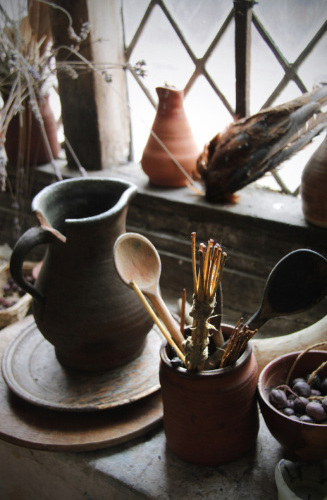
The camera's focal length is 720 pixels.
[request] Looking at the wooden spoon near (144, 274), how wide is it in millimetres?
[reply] 46 mm or so.
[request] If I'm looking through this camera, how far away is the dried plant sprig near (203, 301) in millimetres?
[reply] 718 mm from the camera.
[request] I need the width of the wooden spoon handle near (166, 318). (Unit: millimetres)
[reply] It measures about 12 mm.
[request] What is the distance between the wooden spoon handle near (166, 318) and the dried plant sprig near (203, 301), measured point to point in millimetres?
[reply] Roughly 116 mm.
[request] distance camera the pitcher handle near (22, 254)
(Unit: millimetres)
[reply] That's 867 mm.
